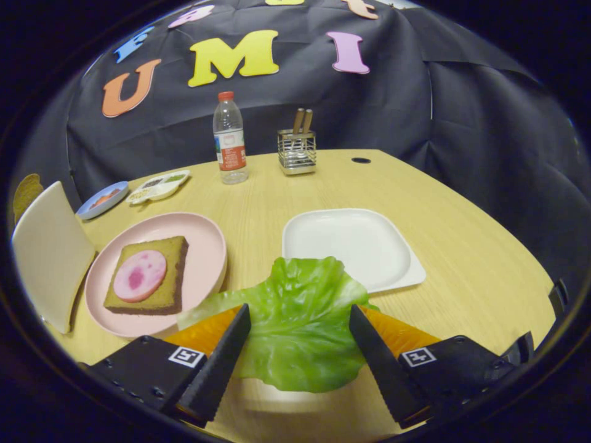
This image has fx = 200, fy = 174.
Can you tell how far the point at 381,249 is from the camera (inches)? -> The camera is 8.6 inches from the point at 381,249.
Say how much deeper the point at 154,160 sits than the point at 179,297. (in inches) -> Looks like 18.7 inches.
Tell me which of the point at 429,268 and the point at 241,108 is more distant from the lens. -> The more distant is the point at 241,108.
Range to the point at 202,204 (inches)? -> Its depth is about 13.8 inches.
